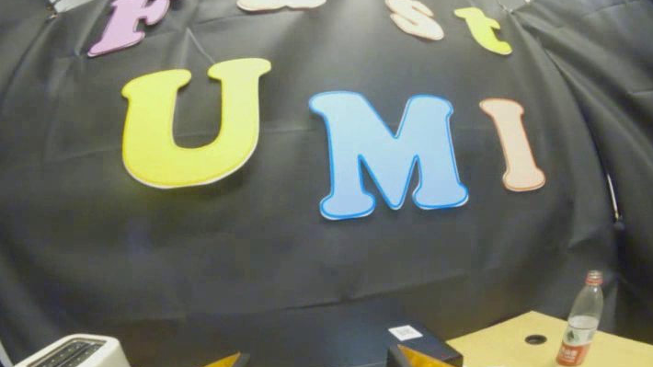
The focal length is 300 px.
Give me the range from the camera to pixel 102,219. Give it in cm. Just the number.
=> 50.2
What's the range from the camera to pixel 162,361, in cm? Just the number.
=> 23.9
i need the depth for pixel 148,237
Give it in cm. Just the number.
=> 52.2
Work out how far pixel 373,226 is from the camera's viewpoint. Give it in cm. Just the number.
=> 61.7
